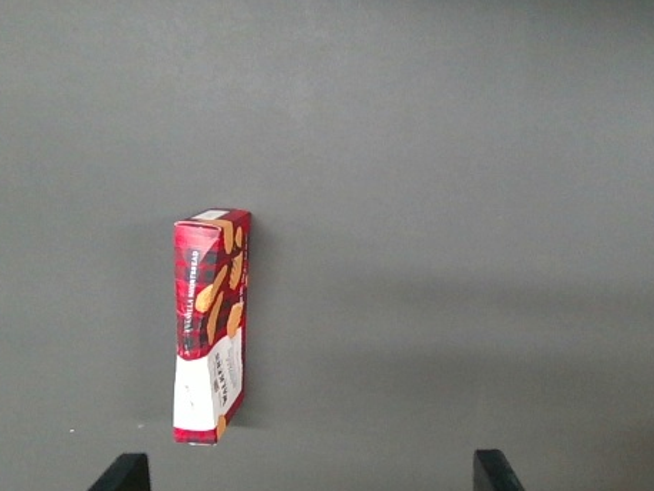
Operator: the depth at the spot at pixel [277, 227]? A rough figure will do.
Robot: 54 centimetres
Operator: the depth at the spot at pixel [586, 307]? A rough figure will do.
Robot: 54 centimetres
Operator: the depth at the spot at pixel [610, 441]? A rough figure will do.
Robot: 57 centimetres
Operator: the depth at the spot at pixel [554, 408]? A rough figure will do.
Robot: 56 centimetres
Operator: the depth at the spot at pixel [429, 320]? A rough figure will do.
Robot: 55 centimetres
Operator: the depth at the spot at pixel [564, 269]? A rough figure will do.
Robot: 53 centimetres
